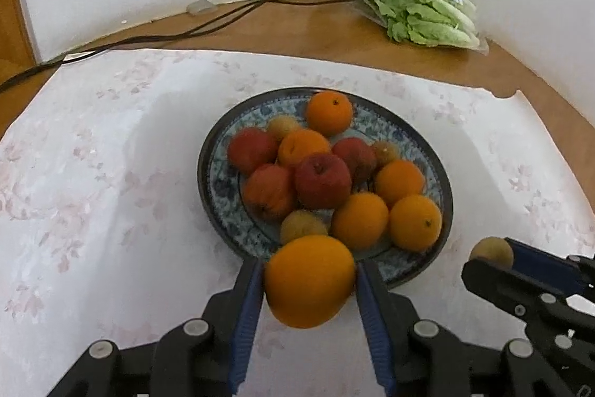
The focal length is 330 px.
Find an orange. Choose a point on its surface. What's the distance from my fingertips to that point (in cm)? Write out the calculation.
Where the fingertips would meet: at (306, 270), depth ≈ 13.1 cm
Orange: at (310, 276), depth ≈ 10.7 cm
Ahead = object depth − fingertip depth = 10.7 − 13.1 = -2.4 cm
Right of the fingertips ≈ 0.1 cm
Down from the fingertips ≈ -0.4 cm
Total distance = √(ahead² + right² + down²) = √((-2.4)² + 0.1² + (-0.4)²) = 2.4 cm
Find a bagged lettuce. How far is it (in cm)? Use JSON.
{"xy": [418, 12], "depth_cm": 41.2}
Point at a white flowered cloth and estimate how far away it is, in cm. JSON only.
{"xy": [82, 236], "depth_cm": 16.9}
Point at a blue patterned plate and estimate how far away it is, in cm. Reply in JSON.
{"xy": [245, 234], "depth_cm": 18.4}
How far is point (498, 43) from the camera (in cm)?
55.7
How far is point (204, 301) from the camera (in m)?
0.164
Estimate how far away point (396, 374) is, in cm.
6.7
